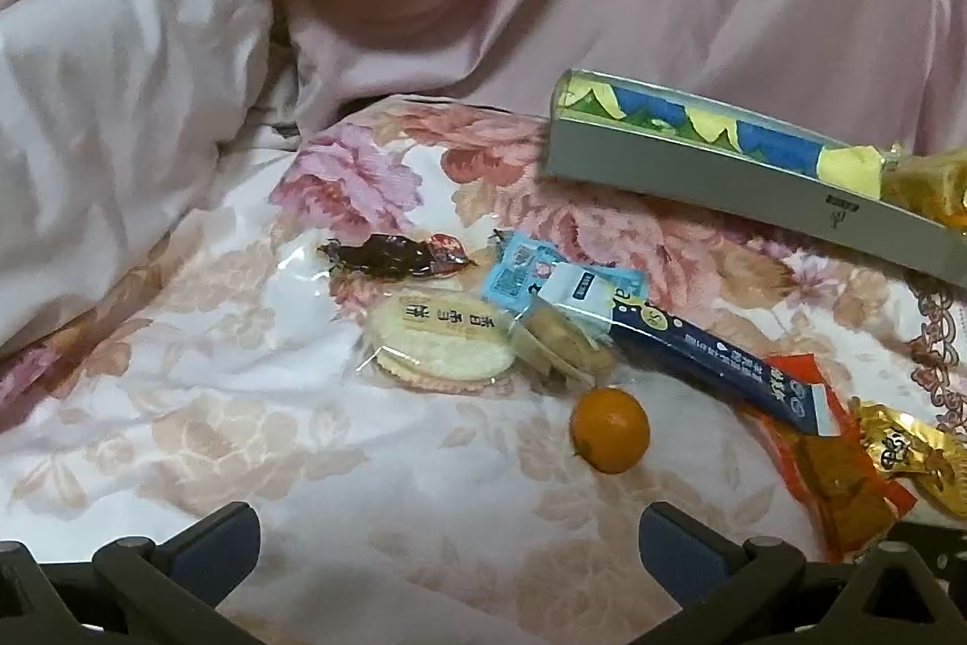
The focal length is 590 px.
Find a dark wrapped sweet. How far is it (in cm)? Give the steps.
Position in the image: (391, 257)
Opposite edges: (325, 257), (468, 257)
Size in pixels = 468 − 325 = 143 px
True size ≈ 8.5 cm
Depth = focal length × true size / size in pixels = 590 × 8.5 / 143 = 35.1 cm
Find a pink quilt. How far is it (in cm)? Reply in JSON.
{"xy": [49, 123], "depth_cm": 21.5}
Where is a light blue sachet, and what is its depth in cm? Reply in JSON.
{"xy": [521, 269], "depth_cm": 33.6}
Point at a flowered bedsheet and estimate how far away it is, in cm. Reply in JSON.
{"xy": [254, 407], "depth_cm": 24.3}
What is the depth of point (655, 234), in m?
0.343
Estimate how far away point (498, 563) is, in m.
0.203
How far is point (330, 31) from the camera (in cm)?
42.2
